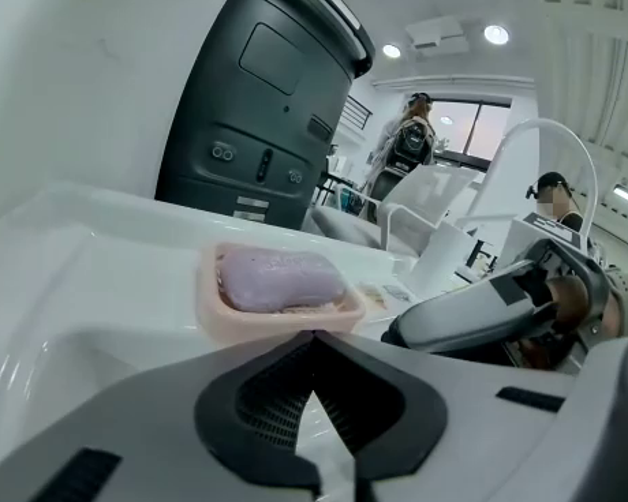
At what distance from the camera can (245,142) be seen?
1.408 feet

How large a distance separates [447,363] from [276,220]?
0.598m

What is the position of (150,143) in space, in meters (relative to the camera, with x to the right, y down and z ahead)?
(-0.266, -0.167, 0.252)

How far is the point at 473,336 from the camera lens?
0.265ft

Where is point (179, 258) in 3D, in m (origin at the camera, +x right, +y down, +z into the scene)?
(-0.103, 0.008, 0.142)

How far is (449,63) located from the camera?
139.05 inches

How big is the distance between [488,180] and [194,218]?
37.6 cm

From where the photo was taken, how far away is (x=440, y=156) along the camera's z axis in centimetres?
498.6

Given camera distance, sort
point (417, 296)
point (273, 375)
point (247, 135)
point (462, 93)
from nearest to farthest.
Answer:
1. point (273, 375)
2. point (417, 296)
3. point (247, 135)
4. point (462, 93)

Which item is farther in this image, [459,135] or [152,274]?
[459,135]

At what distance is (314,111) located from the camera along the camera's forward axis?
0.505m

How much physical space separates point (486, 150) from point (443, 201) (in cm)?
551.5

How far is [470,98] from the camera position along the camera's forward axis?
4.013 m

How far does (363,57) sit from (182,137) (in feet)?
1.956

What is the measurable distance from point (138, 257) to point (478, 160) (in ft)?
20.624

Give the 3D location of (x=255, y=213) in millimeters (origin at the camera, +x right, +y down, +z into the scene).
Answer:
(-164, -104, 558)

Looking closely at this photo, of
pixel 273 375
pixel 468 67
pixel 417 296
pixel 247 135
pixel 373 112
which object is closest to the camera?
pixel 273 375

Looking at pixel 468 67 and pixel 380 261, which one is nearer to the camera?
pixel 380 261

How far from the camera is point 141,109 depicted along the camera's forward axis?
0.193 m

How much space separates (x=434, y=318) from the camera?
92 millimetres

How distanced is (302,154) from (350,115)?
265.54 inches

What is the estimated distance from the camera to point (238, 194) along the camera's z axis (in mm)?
490

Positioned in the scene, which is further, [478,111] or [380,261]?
[478,111]
